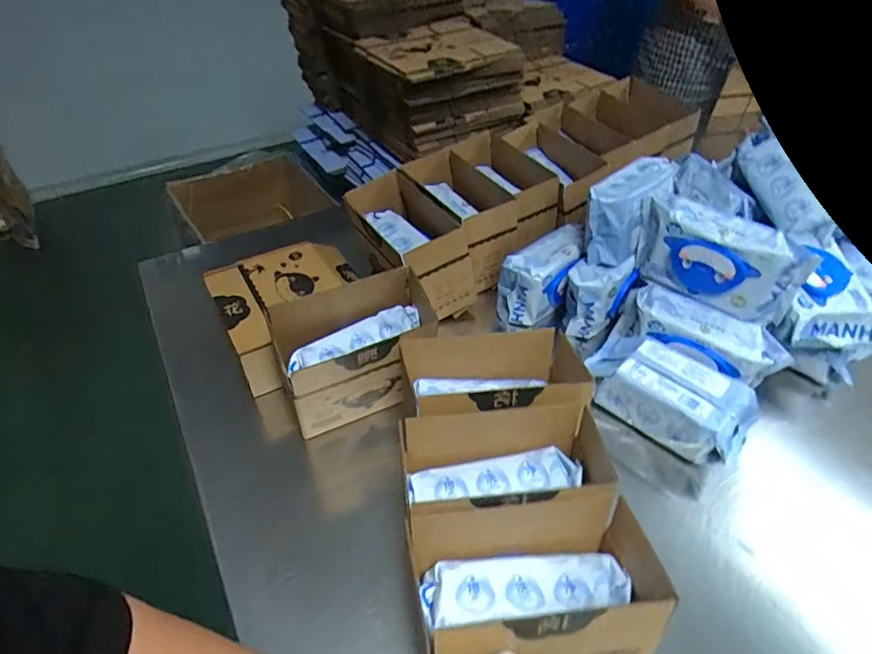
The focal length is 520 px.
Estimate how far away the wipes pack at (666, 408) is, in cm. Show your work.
Edge pixels: (604, 378), (740, 450)
Physical size ≈ 20.4 cm
Size in pixels = sqrt((740 - 604)^2 + (450 - 378)^2) = 154 px
Distance = focal length * physical size / size in pixels = 520 * 20.4 / 154 = 68.9 cm
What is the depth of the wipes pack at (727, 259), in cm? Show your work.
Edge pixels: (644, 205), (809, 276)
Physical size ≈ 25.0 cm
Size in pixels = sqrt((809 - 644)^2 + (276 - 205)^2) = 180 px
Distance = focal length * physical size / size in pixels = 520 * 25.0 / 180 = 72.2 cm
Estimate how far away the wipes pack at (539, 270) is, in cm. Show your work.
Edge pixels: (560, 226), (516, 330)
Physical size ≈ 18.5 cm
Size in pixels = sqrt((560 - 516)^2 + (330 - 226)^2) = 113 px
Distance = focal length * physical size / size in pixels = 520 * 18.5 / 113 = 85.1 cm
